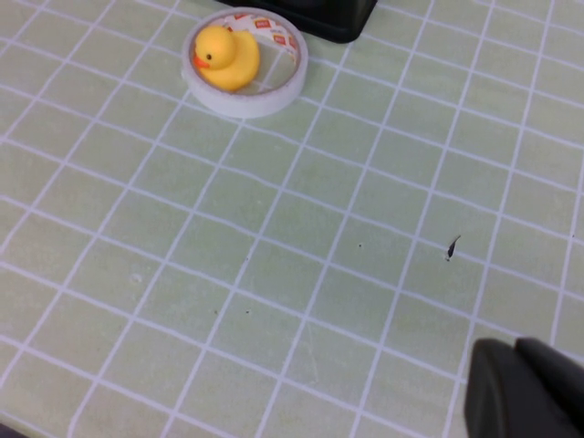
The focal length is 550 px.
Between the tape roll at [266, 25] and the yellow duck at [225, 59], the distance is 7 cm.
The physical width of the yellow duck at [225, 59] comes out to 5 cm.
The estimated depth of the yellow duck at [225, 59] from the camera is 39 cm.
